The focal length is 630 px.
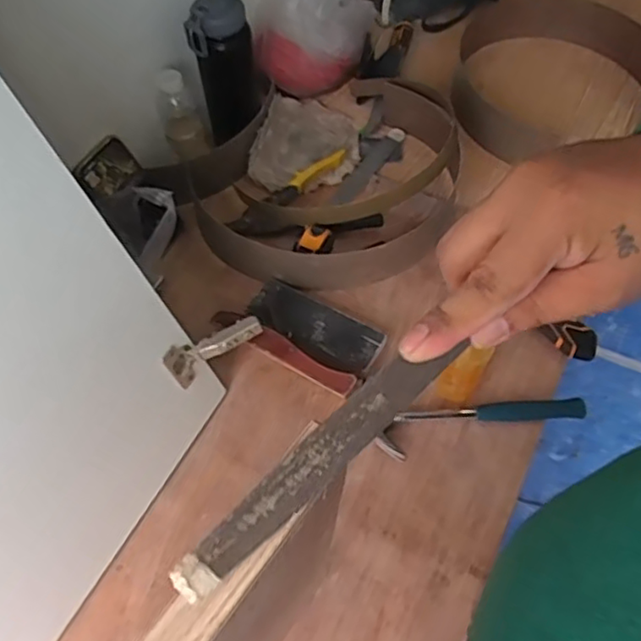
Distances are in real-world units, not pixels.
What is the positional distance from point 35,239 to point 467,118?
0.701m

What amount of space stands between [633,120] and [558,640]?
0.928m

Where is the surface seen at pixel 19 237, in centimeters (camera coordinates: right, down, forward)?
(-24.4, -6.8, 51.6)

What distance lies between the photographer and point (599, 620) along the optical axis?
0.856 ft

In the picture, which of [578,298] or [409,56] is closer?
[578,298]

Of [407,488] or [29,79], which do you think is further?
[29,79]

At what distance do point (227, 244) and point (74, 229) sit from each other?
1.009 ft

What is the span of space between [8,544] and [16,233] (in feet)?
0.928

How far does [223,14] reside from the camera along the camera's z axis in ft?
2.558

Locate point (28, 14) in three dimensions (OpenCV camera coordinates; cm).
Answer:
(-35.9, -37.7, 76.7)

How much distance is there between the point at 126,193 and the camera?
787 mm

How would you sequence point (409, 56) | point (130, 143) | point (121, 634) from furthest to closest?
point (409, 56) > point (130, 143) > point (121, 634)

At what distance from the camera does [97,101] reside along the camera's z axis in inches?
33.68

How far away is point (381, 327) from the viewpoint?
0.818 metres

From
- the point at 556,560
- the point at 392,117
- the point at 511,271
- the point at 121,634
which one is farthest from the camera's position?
the point at 392,117

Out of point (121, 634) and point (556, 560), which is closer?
point (556, 560)

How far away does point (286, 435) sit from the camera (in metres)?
0.754

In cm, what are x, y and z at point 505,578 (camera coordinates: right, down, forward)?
(9.8, 13.7, 34.5)

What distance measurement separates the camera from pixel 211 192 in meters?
0.941

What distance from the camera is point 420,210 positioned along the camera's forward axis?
930 mm

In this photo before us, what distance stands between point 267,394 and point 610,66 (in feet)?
2.569

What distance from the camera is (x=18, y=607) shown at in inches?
23.86

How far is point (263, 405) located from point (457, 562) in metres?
0.277
